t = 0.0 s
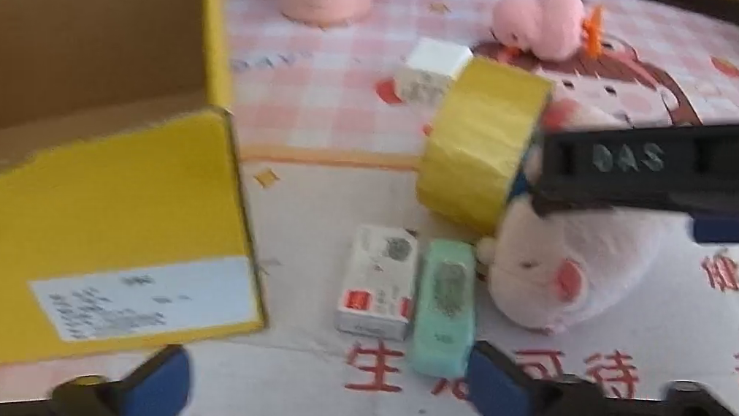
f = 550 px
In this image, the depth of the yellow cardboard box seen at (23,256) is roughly 17.9 cm.
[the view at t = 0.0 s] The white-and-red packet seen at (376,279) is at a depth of 24.4 cm.
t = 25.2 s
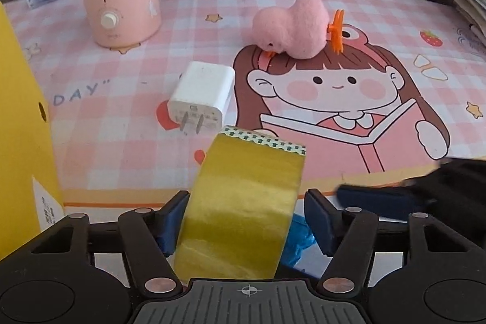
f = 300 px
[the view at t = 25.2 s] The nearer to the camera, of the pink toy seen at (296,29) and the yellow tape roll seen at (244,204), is the yellow tape roll.
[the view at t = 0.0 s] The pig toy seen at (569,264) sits 20.4 cm from the camera.
